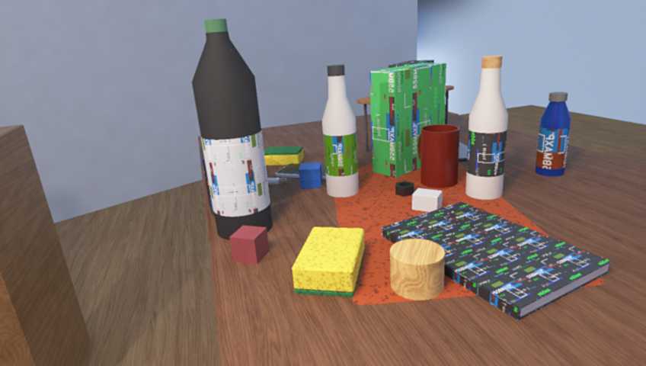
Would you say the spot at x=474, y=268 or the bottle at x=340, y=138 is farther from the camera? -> It would be the bottle at x=340, y=138.
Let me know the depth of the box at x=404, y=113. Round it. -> Roughly 82 centimeters from the viewpoint.
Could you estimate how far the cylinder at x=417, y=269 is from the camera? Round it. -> I'd estimate 45 centimeters.
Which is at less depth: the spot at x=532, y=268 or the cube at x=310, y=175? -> The spot at x=532, y=268 is nearer the lens.
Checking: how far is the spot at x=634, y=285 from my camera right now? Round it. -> It's roughly 46 centimeters from the lens.
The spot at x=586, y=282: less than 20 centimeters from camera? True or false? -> false
